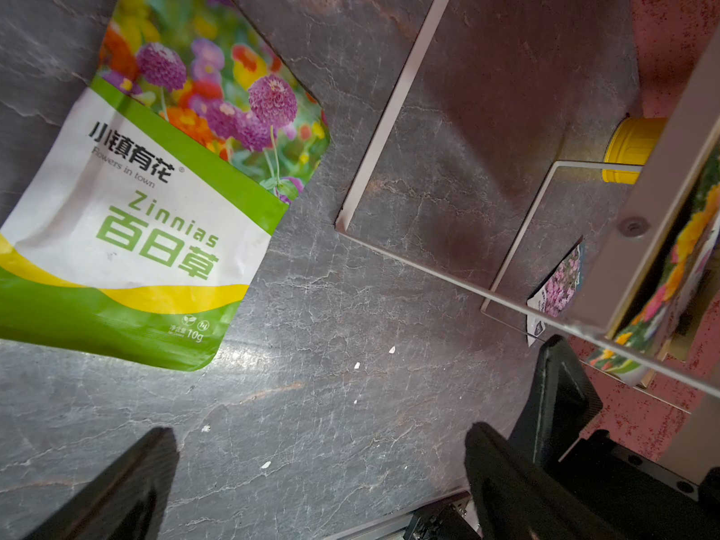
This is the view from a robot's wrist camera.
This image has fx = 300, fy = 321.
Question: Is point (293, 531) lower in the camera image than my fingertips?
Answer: yes

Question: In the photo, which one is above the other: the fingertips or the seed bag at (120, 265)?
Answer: the seed bag at (120, 265)

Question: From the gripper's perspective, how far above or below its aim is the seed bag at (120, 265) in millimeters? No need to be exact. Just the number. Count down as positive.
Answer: -19

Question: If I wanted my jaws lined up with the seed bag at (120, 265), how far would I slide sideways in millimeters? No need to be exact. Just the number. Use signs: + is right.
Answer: -102

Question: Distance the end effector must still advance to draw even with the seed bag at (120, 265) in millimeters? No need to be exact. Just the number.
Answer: 76

